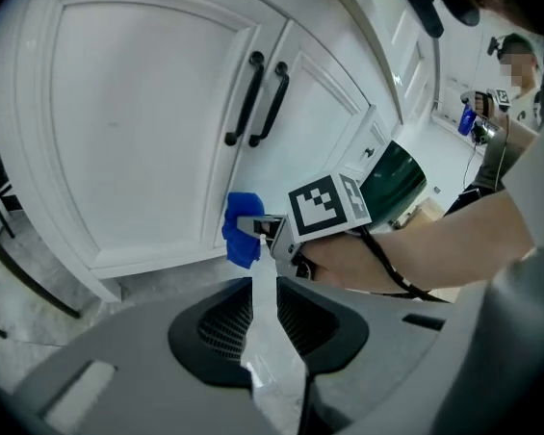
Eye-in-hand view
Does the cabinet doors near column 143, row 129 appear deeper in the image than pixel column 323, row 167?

nope

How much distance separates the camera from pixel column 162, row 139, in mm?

132 millimeters

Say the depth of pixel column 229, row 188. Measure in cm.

24 centimeters

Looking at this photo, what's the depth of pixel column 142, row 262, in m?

0.24 meters

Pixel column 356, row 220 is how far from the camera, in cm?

13 centimeters

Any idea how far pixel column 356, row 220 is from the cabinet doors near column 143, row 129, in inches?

10 inches

